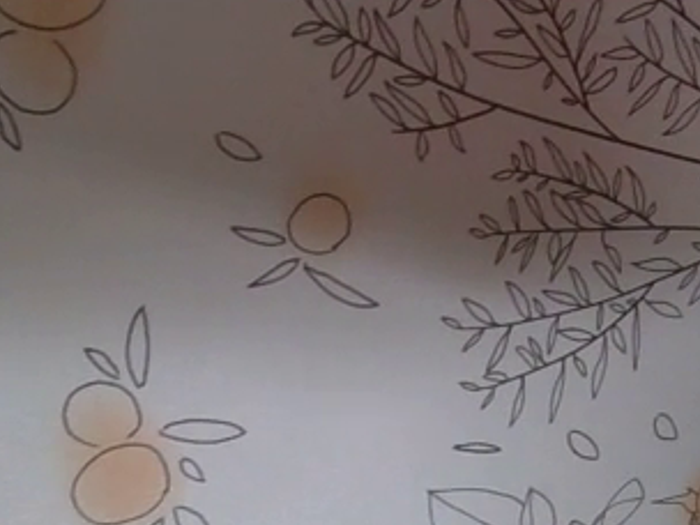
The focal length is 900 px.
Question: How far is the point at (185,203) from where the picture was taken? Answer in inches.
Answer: 4.3 in.

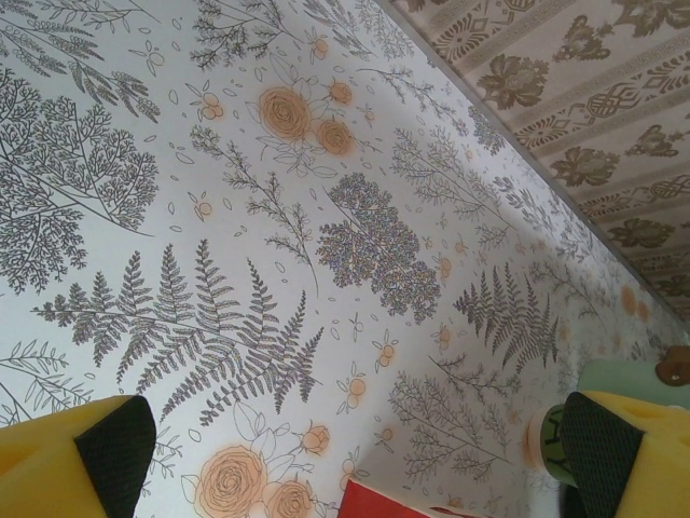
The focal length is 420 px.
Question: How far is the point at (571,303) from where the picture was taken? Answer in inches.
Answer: 18.3 in.

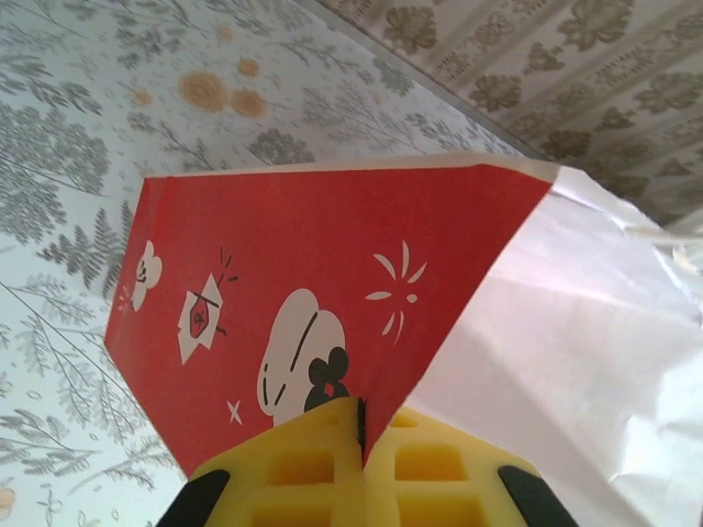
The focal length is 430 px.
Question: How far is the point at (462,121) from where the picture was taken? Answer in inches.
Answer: 21.5 in.

